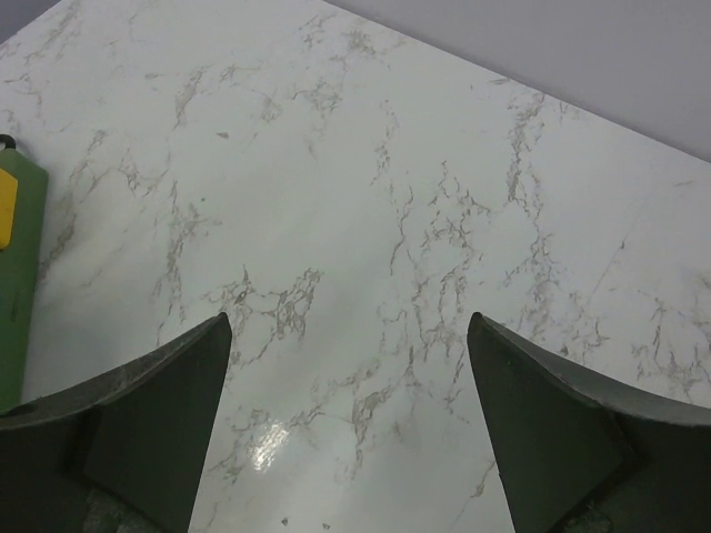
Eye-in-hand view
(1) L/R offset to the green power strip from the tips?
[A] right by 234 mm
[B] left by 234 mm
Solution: B
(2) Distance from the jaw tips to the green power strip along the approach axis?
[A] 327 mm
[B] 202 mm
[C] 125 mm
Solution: C
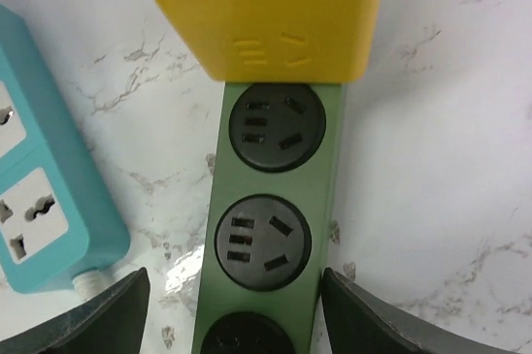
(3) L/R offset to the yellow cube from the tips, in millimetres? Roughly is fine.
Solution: right by 6 mm
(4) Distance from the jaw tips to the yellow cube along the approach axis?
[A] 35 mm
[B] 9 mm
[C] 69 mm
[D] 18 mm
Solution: A
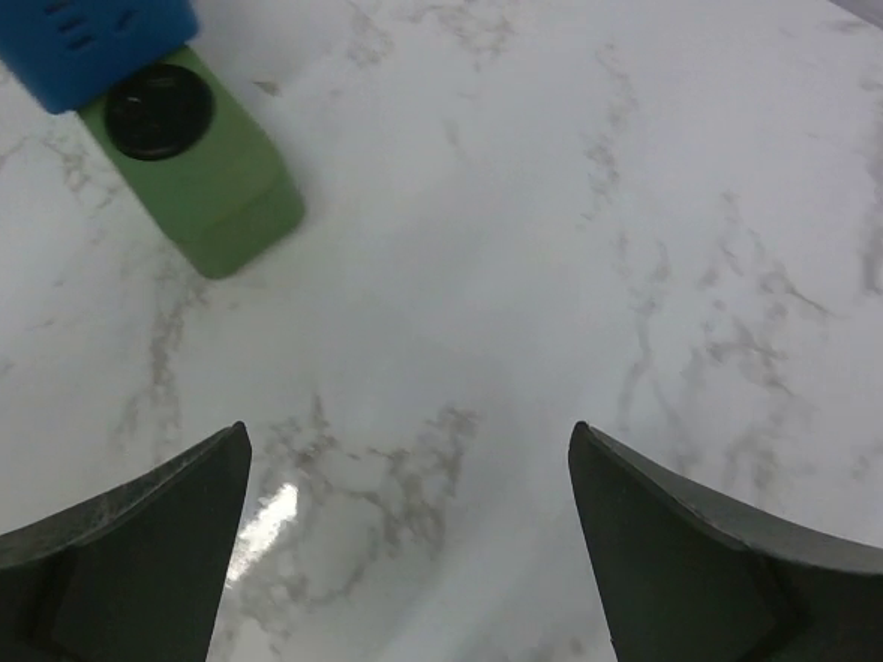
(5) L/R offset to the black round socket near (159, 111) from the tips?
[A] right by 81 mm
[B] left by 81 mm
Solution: B
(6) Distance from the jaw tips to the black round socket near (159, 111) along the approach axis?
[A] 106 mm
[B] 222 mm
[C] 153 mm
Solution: A
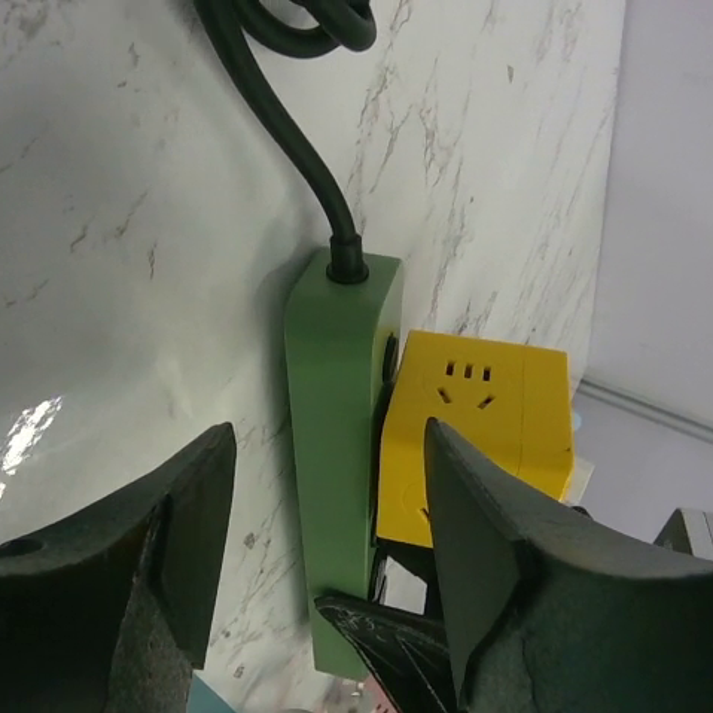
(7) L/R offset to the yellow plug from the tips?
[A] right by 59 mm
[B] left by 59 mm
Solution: A
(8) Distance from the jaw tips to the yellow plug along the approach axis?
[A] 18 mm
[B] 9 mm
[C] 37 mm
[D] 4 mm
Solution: C
